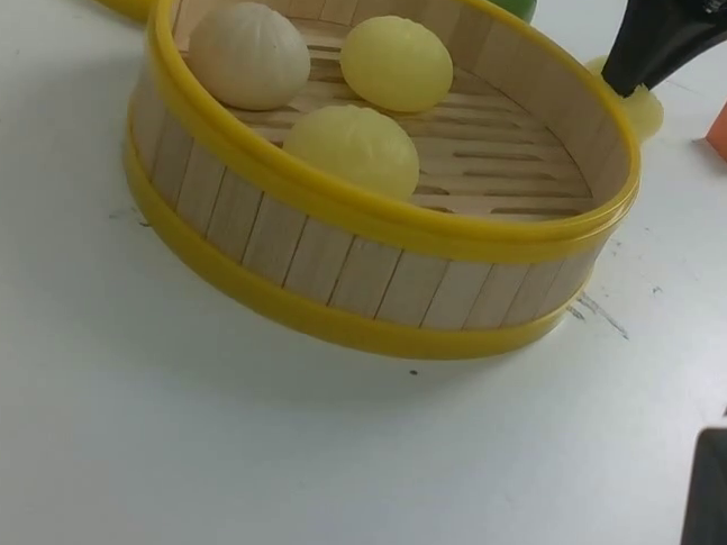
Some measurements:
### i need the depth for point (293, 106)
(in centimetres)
Approximately 46.2 cm

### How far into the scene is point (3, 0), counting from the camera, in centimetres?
Approximately 50.7 cm

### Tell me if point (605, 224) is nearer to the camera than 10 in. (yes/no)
No

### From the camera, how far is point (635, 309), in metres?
Approximately 0.476 m

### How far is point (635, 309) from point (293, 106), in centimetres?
Approximately 18.6 cm

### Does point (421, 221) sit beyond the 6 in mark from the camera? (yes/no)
Yes

